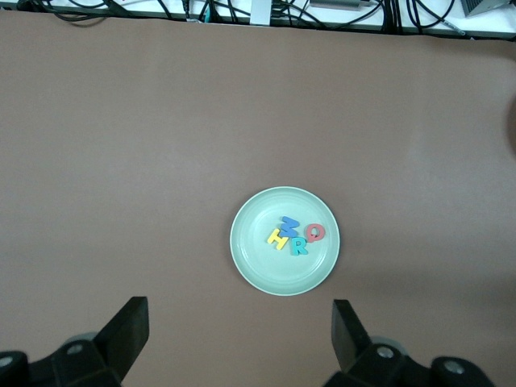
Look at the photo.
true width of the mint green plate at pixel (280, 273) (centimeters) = 19.9
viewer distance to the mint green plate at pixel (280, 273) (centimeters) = 58.9
